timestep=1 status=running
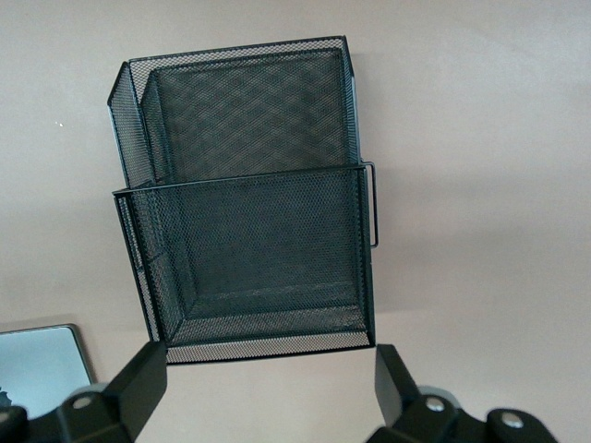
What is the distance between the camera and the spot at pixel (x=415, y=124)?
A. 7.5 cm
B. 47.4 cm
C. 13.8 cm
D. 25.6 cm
B
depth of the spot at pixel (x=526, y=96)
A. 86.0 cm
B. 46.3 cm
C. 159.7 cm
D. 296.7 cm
B
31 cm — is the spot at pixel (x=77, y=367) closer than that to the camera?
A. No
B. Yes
A
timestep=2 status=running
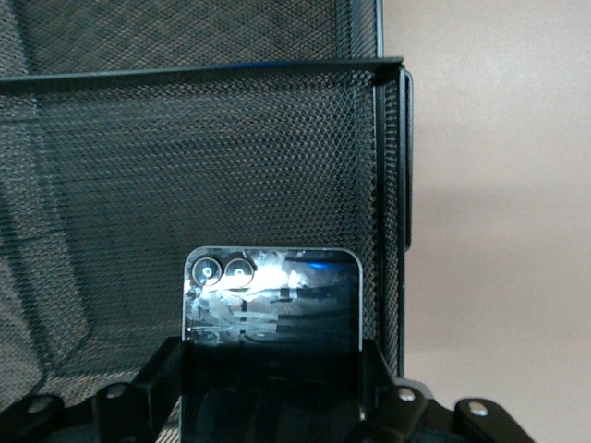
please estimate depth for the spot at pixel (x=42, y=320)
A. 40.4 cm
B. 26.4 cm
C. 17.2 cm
B
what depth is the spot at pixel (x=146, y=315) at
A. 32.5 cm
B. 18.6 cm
A
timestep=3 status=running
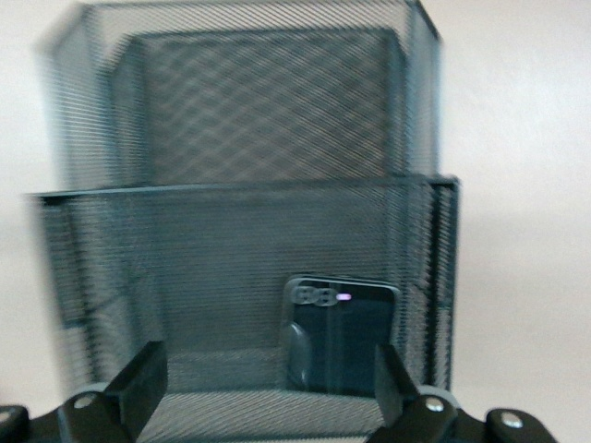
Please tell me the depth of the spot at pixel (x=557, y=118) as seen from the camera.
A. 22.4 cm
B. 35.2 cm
B
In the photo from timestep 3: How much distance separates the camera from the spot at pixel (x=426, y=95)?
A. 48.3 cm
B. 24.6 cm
B
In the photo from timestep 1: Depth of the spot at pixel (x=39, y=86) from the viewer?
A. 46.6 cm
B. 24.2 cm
A
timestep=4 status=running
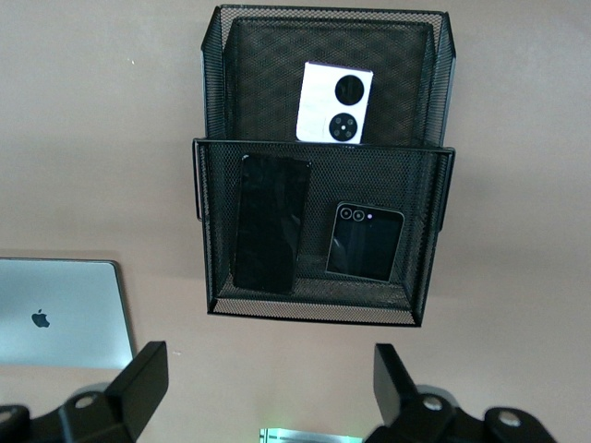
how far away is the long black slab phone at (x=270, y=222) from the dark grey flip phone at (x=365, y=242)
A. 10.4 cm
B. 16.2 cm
A
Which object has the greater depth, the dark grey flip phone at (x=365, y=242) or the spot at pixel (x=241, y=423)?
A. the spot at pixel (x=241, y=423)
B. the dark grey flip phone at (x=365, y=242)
A
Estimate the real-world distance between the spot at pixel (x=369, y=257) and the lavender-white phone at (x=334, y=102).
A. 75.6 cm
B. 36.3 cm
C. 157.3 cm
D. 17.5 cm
D
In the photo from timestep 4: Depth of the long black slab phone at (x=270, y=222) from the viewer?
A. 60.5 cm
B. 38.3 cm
B
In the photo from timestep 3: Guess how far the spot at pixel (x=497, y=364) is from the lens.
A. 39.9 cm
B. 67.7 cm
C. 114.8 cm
A
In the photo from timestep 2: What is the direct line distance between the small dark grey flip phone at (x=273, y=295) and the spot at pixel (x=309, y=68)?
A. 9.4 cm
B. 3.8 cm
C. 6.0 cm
A
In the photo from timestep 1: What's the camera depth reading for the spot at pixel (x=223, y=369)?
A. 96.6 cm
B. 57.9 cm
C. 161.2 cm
B
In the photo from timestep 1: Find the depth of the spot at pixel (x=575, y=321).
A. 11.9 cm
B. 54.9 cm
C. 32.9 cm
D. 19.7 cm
B
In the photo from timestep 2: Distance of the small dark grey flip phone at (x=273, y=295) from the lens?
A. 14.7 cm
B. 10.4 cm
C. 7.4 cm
A
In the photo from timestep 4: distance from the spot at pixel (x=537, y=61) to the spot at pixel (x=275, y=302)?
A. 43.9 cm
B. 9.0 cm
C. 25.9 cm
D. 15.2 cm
A
